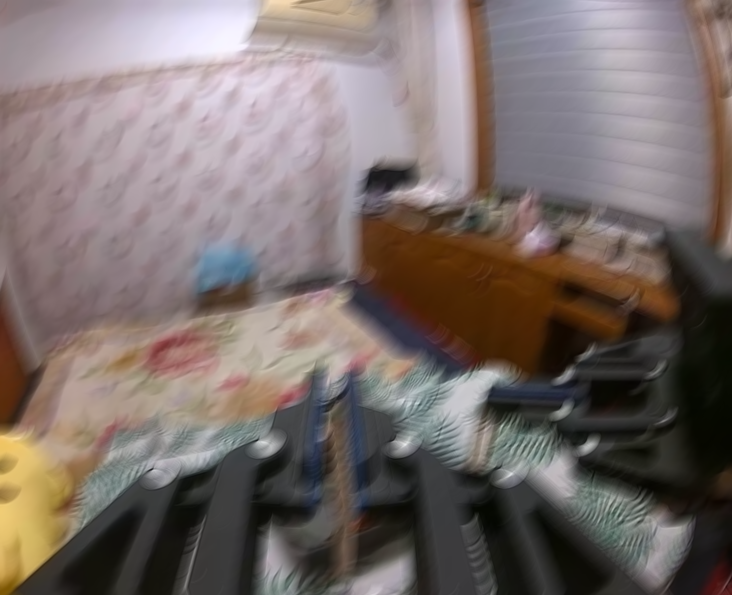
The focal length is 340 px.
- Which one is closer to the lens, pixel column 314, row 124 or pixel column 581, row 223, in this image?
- pixel column 581, row 223
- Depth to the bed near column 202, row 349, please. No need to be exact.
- 114 cm
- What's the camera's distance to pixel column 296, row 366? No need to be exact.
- 106 cm
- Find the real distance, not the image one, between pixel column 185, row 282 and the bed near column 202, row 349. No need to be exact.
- 100 cm
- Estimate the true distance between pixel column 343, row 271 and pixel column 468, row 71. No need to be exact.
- 167 cm
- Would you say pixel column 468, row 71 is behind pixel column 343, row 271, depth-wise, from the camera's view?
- no
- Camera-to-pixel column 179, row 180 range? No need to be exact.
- 173 cm
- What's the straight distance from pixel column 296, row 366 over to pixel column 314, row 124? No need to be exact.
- 168 cm
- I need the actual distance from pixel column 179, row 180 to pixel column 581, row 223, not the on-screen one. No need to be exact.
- 227 cm
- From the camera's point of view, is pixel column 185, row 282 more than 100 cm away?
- yes
